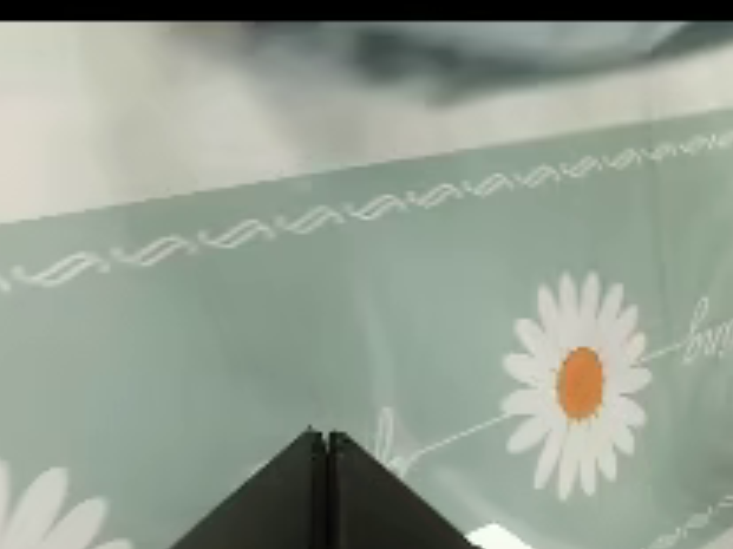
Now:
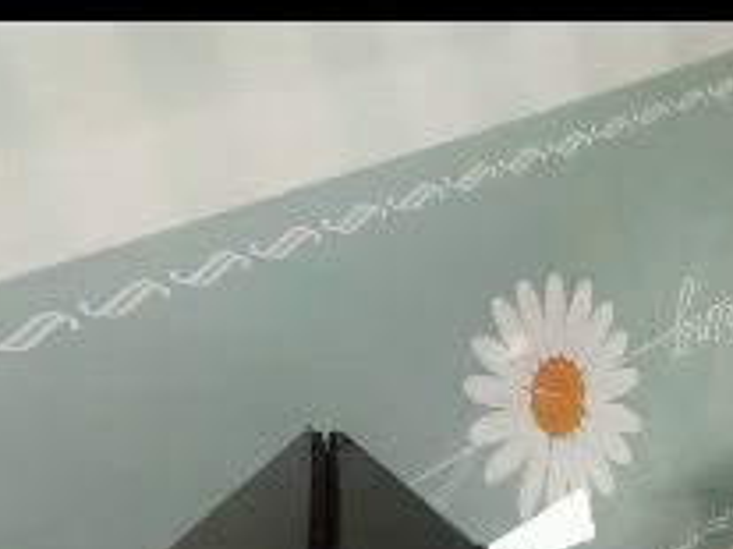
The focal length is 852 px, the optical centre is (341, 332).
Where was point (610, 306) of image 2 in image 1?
[636, 309]
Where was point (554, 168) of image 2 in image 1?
[603, 177]
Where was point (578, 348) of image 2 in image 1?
[604, 343]
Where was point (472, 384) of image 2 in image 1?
[509, 361]
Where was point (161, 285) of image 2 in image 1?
[264, 228]
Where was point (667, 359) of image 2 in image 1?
[676, 365]
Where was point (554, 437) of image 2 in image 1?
[572, 419]
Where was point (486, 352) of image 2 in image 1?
[526, 333]
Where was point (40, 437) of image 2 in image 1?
[149, 347]
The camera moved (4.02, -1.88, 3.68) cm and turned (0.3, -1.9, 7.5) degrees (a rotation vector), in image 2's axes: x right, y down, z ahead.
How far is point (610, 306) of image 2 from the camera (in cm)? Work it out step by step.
Same point in image 1: (636, 309)
Lens distortion: small
With the camera's turn undone = (636, 309) rotated by (-0.3, 1.9, -7.5) degrees = (663, 273)
Parallax in x = 663 - 610 = 53 px
Pixels from centre = 663 - 341 = 322 px
Depth = (focal length * move right - pixels from centre * move ahead) / parallax = (852 * 4.02 - 322 * 3.68) / 53 = (3425.04 - 1184.96) / 53 = 2240.08 / 53 = 42.3 cm
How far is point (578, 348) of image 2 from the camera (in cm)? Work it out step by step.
Same point in image 1: (604, 343)
Lens distortion: small
With the camera's turn undone = (604, 343) rotated by (-0.3, 1.9, -7.5) degrees = (635, 311)
Parallax in x = 635 - 578 = 57 px
Pixels from centre = 635 - 341 = 294 px
Depth = (focal length * move right - pixels from centre * move ahead) / parallax = (852 * 4.02 - 294 * 3.68) / 57 = (3425.04 - 1081.92) / 57 = 2343.12 / 57 = 41.1 cm
